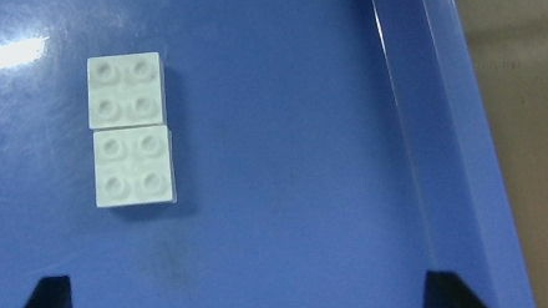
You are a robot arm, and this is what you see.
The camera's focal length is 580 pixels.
Q: side-to-side offset of the block at [133, 172] from fingertips
Reply in plain English.
A: Estimate: 41 mm to the left.
Q: how much further does the gripper need to advance to be level with the block at [133, 172]
Reply in plain English.
A: 81 mm forward.
